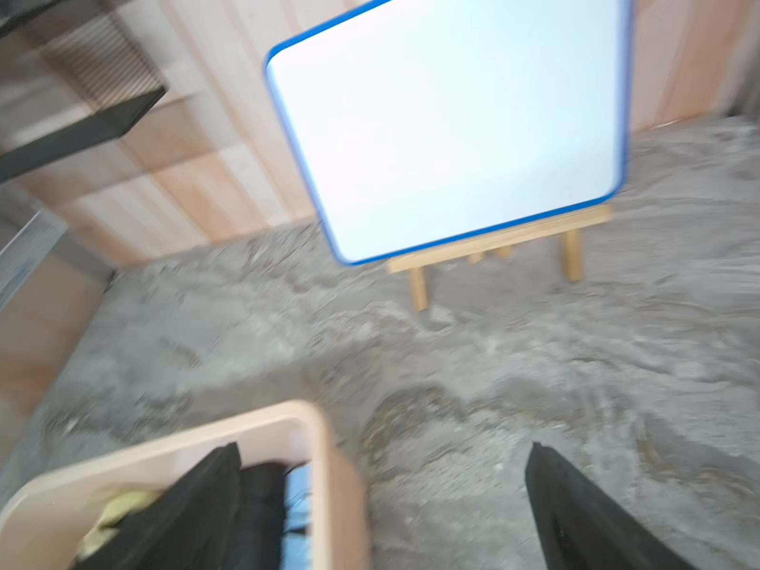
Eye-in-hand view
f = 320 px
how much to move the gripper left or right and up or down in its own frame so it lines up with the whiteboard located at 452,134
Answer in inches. You'd move 2.4 in to the right and 2.8 in up.
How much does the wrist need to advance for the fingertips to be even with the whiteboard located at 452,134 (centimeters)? 26.5 cm along the approach axis.
